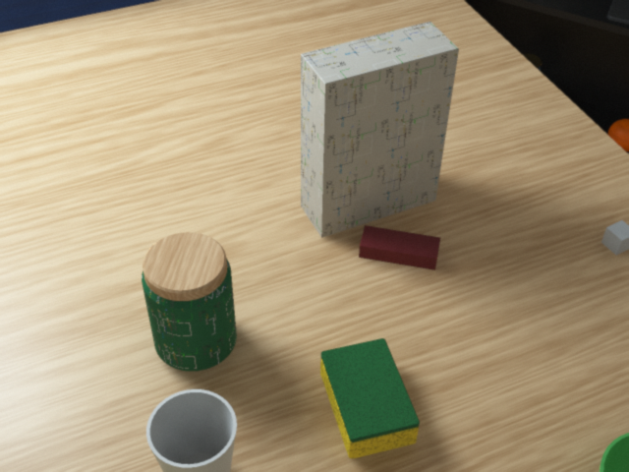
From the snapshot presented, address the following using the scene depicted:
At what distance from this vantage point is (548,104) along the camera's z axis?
3.970 ft

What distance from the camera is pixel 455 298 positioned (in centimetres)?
95.4

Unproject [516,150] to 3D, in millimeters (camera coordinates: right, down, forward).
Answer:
(270, -114, 1137)

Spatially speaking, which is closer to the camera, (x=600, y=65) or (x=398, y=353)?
(x=398, y=353)

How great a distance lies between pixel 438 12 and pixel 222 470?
2.960 feet

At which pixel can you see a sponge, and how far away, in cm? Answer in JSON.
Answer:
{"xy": [369, 398], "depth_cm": 81.6}

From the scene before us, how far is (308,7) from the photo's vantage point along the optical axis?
138.9 centimetres

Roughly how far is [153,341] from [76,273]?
0.155 m

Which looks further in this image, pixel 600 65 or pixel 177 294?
pixel 600 65

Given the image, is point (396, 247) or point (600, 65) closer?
point (396, 247)

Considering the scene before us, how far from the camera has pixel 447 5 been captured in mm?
1398

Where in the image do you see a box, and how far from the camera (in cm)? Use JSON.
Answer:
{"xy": [373, 125], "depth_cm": 92.9}

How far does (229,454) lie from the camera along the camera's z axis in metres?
0.734

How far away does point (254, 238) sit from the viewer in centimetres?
101.6

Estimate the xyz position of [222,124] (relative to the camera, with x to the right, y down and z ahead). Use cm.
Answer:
(-12.7, -15.4, 117.0)

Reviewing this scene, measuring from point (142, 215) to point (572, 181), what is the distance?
548 millimetres

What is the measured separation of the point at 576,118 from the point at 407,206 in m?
0.315

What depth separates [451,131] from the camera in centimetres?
116.5

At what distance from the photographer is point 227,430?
76.4 centimetres
